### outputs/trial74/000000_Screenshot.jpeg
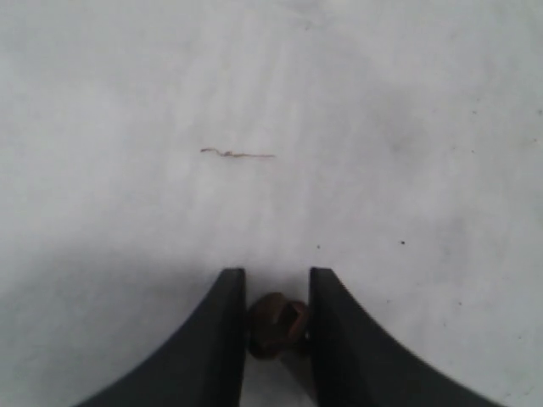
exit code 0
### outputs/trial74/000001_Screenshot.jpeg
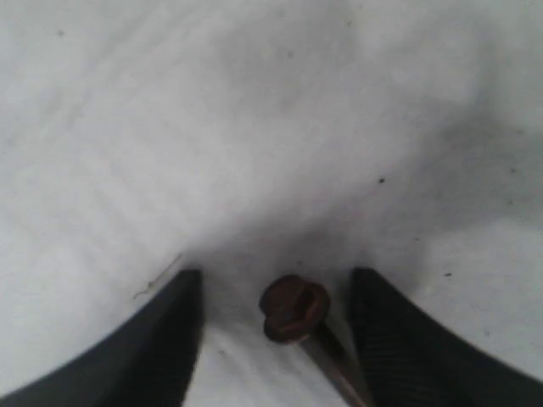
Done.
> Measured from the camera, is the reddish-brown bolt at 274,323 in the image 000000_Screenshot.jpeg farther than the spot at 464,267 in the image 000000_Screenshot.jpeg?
No.
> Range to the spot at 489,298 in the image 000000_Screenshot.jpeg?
15.5 cm.
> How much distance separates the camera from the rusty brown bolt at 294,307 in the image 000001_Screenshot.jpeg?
11.3 cm.
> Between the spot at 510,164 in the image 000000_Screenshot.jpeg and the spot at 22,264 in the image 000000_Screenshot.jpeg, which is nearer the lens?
The spot at 22,264 in the image 000000_Screenshot.jpeg.
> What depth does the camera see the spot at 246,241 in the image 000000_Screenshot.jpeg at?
12.2 cm.
